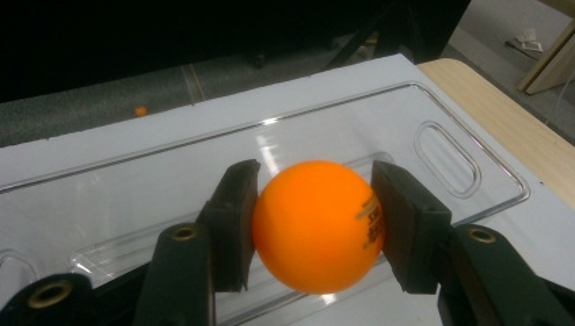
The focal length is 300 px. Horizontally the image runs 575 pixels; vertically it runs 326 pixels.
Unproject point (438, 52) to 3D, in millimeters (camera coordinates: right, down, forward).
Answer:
(638, -464, 1233)

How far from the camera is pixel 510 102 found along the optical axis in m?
0.344

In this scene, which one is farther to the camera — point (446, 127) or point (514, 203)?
point (446, 127)

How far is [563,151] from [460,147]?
206mm

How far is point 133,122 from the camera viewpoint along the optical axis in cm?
26.7

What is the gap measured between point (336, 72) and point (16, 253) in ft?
0.990

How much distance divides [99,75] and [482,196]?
1.197 meters

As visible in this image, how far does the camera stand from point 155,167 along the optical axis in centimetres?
23.5

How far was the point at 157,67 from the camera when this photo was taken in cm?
111.5

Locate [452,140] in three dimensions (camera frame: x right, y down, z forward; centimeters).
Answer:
(10.7, -1.4, 19.0)

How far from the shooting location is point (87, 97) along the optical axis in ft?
3.730

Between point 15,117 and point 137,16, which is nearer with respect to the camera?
point 137,16

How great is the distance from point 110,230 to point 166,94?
3.554 ft

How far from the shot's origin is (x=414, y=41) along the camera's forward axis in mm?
1193

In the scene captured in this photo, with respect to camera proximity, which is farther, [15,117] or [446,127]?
[15,117]

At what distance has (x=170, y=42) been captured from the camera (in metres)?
1.046

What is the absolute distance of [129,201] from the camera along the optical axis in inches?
8.49
